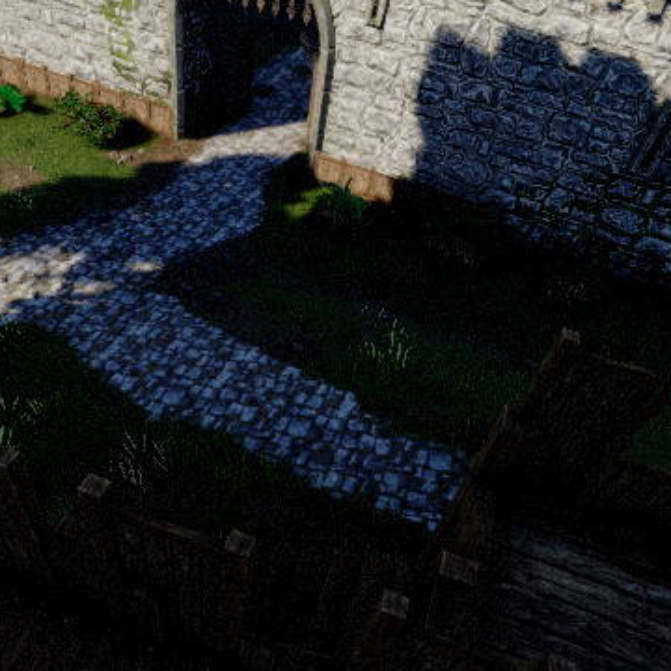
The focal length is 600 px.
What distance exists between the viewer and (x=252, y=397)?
40.8 feet

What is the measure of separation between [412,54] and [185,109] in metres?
8.10

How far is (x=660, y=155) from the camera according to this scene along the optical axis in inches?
665

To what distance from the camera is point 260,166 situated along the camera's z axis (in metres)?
21.0

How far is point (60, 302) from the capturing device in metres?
14.7

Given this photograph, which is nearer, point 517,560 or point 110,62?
point 517,560

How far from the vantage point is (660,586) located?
6.19 meters

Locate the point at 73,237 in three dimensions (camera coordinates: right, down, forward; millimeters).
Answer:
(-7282, -2655, 16628)

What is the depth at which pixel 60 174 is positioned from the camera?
1874cm

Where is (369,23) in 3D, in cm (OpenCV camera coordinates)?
(95, -867, 1709)

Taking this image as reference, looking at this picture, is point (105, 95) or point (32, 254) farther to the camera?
point (105, 95)

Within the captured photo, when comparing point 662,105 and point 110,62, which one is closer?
point 662,105

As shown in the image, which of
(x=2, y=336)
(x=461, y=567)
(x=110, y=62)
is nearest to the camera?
(x=461, y=567)

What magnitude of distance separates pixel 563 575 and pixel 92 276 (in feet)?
44.3

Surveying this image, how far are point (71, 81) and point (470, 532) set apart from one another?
70.4ft

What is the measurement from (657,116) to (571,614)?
15038mm

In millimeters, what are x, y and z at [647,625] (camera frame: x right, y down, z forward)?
(3111, 2912, 5853)

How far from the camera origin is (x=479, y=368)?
14.5 metres

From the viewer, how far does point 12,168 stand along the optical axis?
18545mm

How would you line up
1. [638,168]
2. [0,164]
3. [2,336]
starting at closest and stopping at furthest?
1. [2,336]
2. [638,168]
3. [0,164]

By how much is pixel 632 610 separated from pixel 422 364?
26.6 ft

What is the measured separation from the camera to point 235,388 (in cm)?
1266

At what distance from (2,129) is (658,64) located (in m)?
19.9
